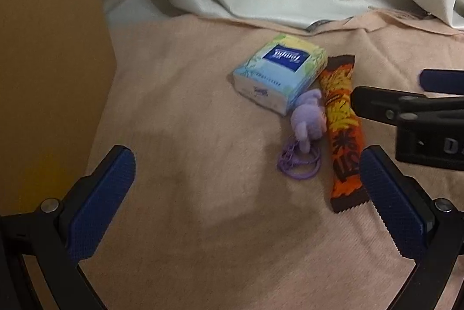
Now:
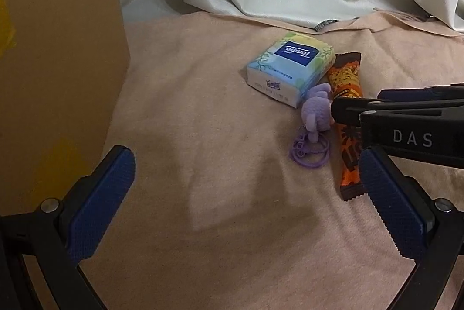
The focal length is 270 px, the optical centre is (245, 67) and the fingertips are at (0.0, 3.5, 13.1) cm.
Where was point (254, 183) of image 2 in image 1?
[241, 194]
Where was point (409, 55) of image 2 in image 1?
[406, 55]
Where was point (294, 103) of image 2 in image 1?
[284, 110]
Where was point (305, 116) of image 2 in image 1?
[295, 125]
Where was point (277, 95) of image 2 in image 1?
[266, 102]
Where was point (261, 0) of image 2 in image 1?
[252, 0]
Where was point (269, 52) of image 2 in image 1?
[257, 57]
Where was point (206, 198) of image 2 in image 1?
[193, 209]
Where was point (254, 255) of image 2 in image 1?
[239, 269]
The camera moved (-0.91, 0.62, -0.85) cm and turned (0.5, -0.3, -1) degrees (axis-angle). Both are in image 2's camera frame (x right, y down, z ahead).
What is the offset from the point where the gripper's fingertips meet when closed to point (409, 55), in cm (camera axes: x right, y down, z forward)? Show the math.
Match in image 1: (406, 55)
Lens distortion: too large to triangulate
Estimated depth ~ 27.0 cm
Right of the camera ~ 18.9 cm
Down from the camera ~ -1.5 cm
From the fingertips = (right, down, depth) - fingertips = (18.9, -1.5, 27.0) - (0.0, 3.5, 13.1) = (18.9, -5.0, 13.9) cm
Between the fingers? no
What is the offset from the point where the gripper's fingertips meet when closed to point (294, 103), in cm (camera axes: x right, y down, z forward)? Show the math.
Match in image 1: (284, 110)
Lens distortion: small
Corrected for the turn = (284, 110) rotated by (-0.5, 0.3, 1) degrees = (285, 113)
Disparity in y = 113 - 103 = 10 px
Pixels from centre = 113 - 67 = 46 px
Depth = (focal length * move down - pixels from centre * move ahead) / disparity = (270 * 0.62 - 46 * (-0.85)) / 10 = (167.4 - (-39.1)) / 10 = 206.5 / 10 = 20.6 cm
Right of the camera = (x - centre x) * depth / focal length = (294 - 245) * 20.6 / 270 = 3.7 cm
Down from the camera = (y - centre y) * depth / focal length = (103 - 67) * 20.6 / 270 = 2.7 cm
From the fingertips = (right, down, depth) - fingertips = (3.7, 2.7, 20.6) - (0.0, 3.5, 13.1) = (3.7, -0.8, 7.5) cm
Between the fingers? no
